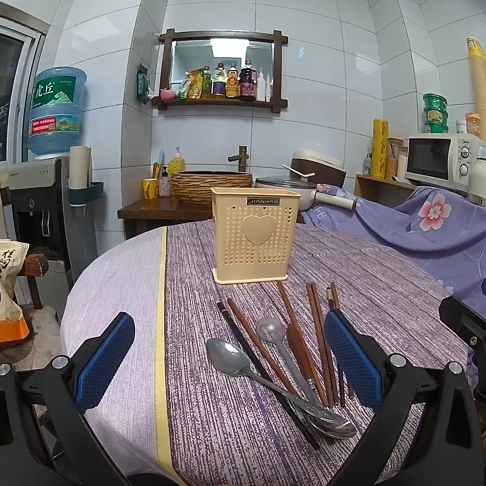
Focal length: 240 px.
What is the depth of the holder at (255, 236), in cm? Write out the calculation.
Physical span: about 13.3 cm
Opposite edges: (213, 235), (293, 235)
Span in the image = 293 - 213 = 80 px
Depth = focal length * physical span / span in the image = 240 * 13.3 / 80 = 39.9 cm
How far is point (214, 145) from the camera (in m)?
1.276
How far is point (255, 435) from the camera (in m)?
0.149
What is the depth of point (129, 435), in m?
0.136
